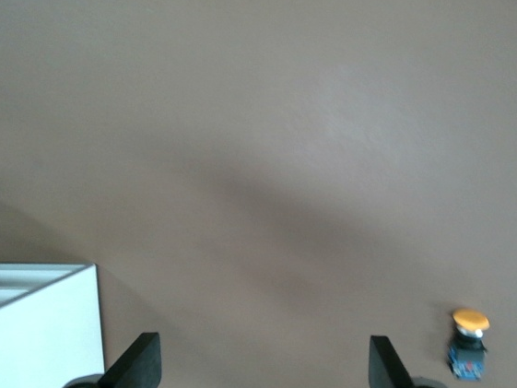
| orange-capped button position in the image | 469,343 |
